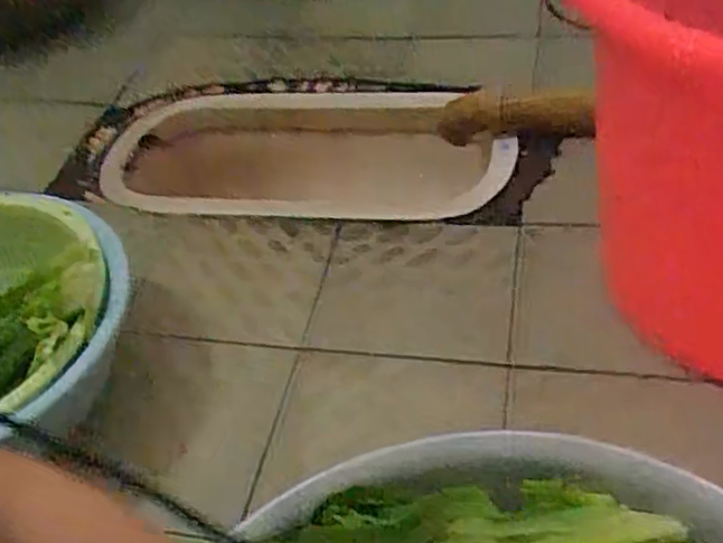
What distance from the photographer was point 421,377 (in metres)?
0.719

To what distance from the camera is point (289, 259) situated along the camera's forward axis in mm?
844

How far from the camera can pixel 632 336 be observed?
68.7 centimetres

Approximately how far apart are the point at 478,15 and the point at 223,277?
1.671 feet

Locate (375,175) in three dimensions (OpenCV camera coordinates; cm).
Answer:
(2.1, -14.8, 115.0)

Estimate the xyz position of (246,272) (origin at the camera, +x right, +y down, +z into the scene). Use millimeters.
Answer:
(-129, 1, 845)

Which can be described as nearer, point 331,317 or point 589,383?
point 589,383

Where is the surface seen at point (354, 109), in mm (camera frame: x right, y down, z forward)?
(-11, -238, 1096)

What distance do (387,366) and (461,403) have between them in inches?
3.06

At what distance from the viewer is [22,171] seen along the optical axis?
1.116 meters

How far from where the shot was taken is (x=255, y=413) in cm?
76.5

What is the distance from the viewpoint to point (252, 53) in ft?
4.109

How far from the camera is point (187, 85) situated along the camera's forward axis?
113.7 cm

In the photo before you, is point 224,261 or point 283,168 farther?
point 283,168

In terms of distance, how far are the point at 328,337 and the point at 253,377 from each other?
8.7 cm

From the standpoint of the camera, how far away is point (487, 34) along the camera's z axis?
42.26 inches

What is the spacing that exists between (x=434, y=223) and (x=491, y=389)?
0.758ft

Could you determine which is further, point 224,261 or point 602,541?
point 224,261

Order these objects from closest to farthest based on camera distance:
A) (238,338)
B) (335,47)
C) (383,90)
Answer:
1. (238,338)
2. (383,90)
3. (335,47)

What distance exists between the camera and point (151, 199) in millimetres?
948

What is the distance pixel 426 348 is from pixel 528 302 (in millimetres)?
107

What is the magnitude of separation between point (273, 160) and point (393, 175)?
0.204 meters

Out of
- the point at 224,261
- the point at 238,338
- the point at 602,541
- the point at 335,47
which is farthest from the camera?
the point at 335,47
